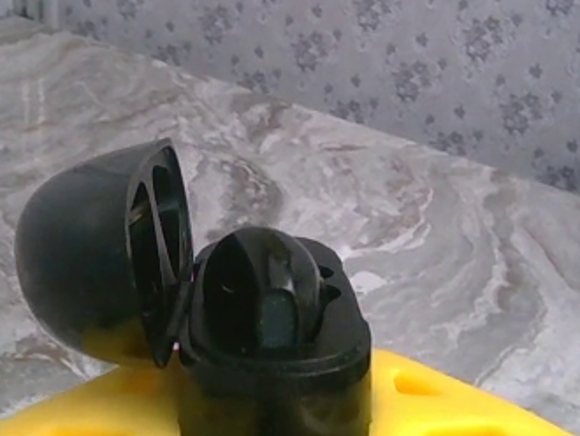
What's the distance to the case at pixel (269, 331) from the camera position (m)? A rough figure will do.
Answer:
0.07 m.
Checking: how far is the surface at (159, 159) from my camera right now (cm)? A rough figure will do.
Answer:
8 cm.
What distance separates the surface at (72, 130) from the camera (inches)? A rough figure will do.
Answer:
24 in.
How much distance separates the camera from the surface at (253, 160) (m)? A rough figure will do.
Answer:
0.61 m.
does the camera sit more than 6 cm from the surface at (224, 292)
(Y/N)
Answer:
Y.
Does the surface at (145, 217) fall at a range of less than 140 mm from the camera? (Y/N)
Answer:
Y.
